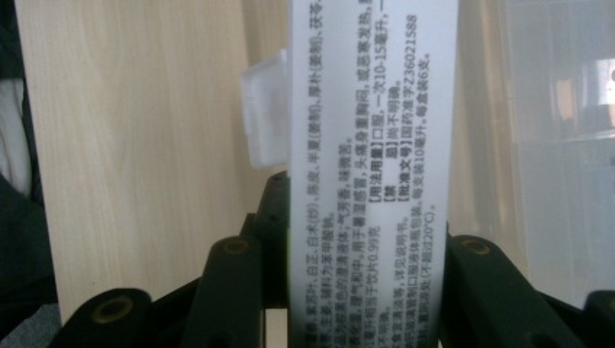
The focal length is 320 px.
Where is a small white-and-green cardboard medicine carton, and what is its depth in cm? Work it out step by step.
Position in the image: (373, 174)
Opposite edges: (289, 173), (448, 173)
Span in the image = 448 − 289 = 159 px
Physical span ≈ 3.2 cm
Depth = focal length × physical span ÷ span in the image = 320 × 3.2 ÷ 159 = 6.4 cm
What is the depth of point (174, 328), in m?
0.06
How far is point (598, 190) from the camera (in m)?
0.32
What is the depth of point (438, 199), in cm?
6.5
